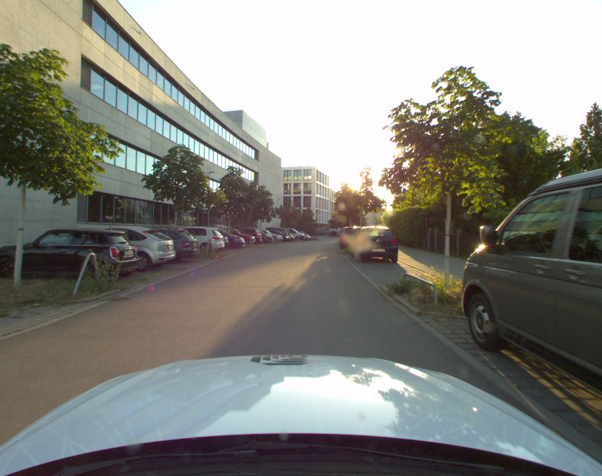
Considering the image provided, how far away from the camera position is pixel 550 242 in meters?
3.24

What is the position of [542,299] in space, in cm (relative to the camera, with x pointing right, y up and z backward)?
(210, -52, -323)

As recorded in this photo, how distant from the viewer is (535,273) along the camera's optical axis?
3384 millimetres

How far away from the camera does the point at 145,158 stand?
79.0 feet

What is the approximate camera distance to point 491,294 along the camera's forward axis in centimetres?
407

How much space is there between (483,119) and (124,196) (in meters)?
21.1

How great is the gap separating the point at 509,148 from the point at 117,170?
22079 millimetres

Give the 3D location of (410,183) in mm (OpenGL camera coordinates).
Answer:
(2214, 1122, -7266)

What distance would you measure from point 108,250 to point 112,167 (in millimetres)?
13593

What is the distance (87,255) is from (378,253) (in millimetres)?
10165

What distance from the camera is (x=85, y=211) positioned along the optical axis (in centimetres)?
1786

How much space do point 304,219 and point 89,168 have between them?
53.6 meters

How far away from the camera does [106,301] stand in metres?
6.81

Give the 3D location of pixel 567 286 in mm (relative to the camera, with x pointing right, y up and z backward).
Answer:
(2113, -379, -2955)

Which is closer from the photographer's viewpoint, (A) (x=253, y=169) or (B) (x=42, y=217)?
(B) (x=42, y=217)

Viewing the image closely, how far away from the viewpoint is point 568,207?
120 inches

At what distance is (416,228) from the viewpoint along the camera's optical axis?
21433 mm

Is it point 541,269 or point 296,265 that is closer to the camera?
point 541,269

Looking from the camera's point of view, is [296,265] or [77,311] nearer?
[77,311]

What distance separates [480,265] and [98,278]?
302 inches

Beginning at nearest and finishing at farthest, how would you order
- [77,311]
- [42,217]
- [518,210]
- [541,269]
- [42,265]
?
[541,269] → [518,210] → [77,311] → [42,265] → [42,217]

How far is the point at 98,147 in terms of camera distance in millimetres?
7690

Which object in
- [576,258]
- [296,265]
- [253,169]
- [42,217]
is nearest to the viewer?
[576,258]
